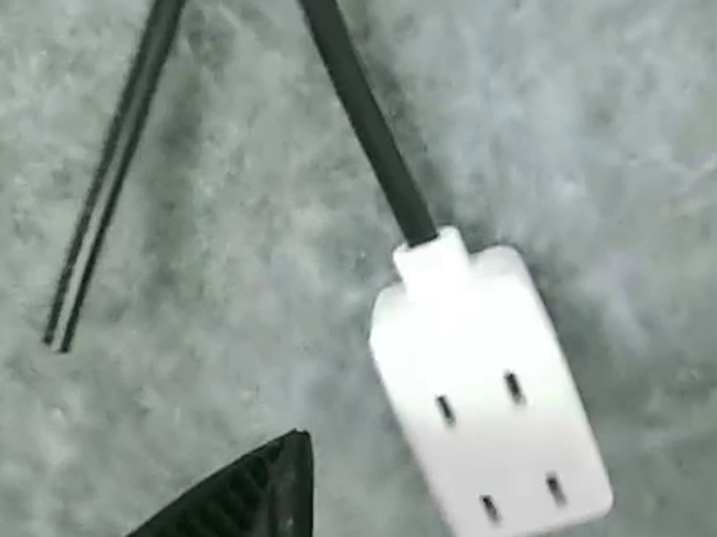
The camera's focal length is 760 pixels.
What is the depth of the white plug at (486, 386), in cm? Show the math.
Actual size ≈ 3.1 cm
Endpoints: (399, 420), (562, 357)
Size in pixels = √((562 - 399)² + (420 - 357)²) = 175 px
Depth = focal length × actual size / size in pixels = 760 × 3.1 / 175 = 13.5 cm
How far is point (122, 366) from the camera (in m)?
0.152
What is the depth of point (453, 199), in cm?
13.8
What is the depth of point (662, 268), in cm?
14.4
